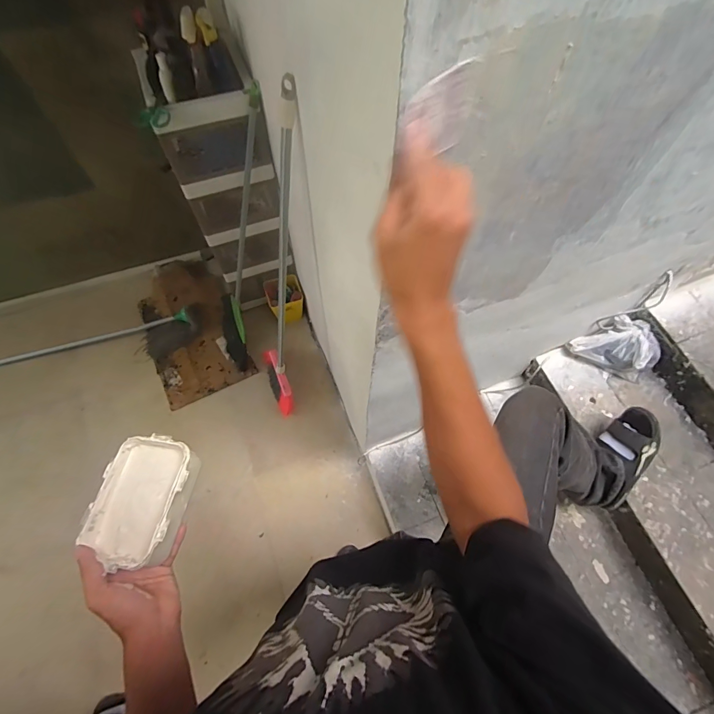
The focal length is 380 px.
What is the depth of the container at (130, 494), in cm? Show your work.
Edge pixels: (168, 436), (110, 573)
Actual size ≈ 17.6 cm
Size in pixels = sqrt((168 - 110)^2 + (573 - 436)^2) = 149 px
Distance from the camera = focal length * actual size / size in pixels = 380 * 17.6 / 149 = 44.9 cm
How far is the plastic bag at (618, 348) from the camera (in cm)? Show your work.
Edge pixels: (578, 337), (652, 368)
Actual size ≈ 23.3 cm
Size in pixels = sqrt((652 - 578)^2 + (368 - 337)^2) = 80 px
Distance from the camera = focal length * actual size / size in pixels = 380 * 23.3 / 80 = 110.7 cm
